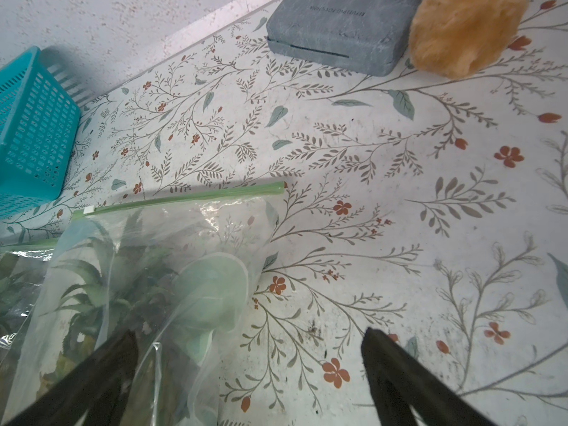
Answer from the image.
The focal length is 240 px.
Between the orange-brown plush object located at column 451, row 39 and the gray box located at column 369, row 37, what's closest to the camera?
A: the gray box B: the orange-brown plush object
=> B
